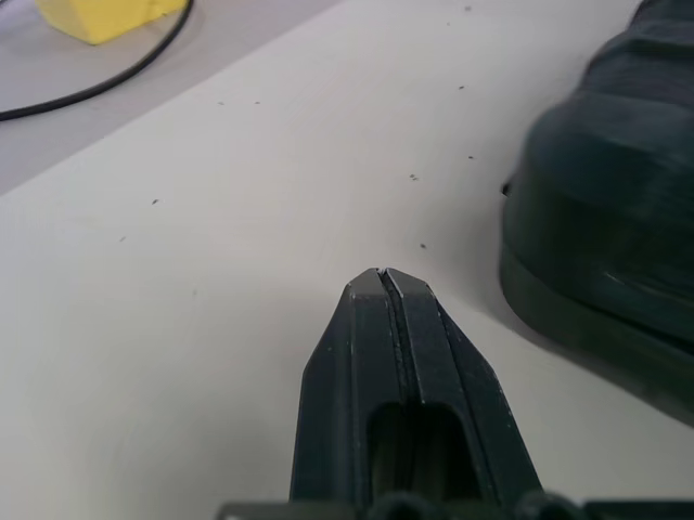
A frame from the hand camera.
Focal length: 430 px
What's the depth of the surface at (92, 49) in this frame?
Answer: 13.5 inches
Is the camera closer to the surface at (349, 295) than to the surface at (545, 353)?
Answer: Yes
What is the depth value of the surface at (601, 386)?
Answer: 4.6 inches
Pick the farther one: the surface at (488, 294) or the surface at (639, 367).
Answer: The surface at (488, 294)
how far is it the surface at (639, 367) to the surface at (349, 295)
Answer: 3.5 inches
